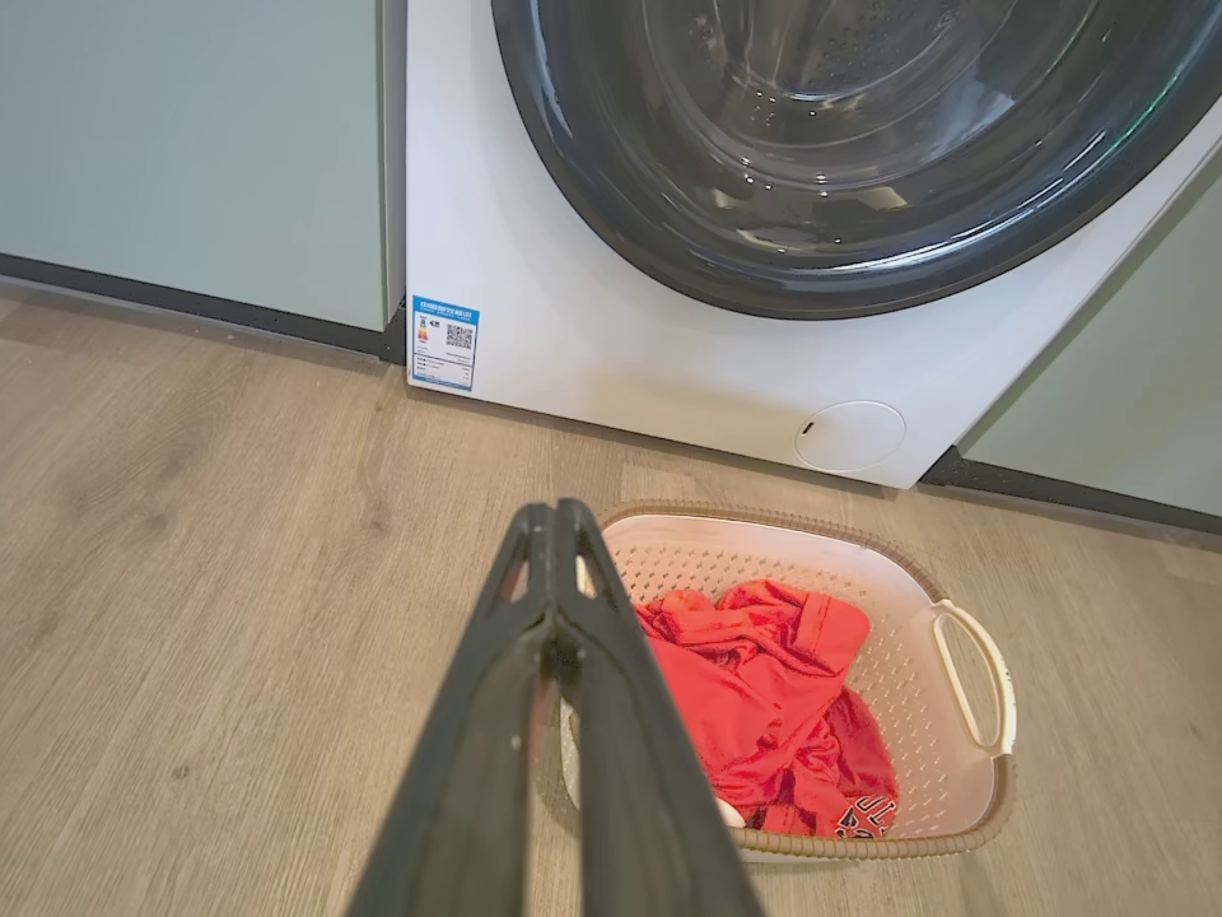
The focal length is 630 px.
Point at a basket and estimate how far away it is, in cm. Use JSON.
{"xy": [682, 545], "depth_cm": 52.0}
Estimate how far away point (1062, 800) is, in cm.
54.6
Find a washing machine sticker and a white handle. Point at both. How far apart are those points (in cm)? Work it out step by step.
Washing machine sticker: pixel (439, 322), depth ≈ 63.8 cm
White handle: pixel (955, 613), depth ≈ 45.4 cm
Offset across the image ≈ 48.3 cm
Depth offset = 63.8 - 45.4 = 18.4 cm
Total distance = √(offset across the image² + depth offset²) = √(48.3² + 18.4²) = 51.7 cm
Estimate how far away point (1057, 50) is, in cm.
40.5
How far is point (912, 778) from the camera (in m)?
0.453
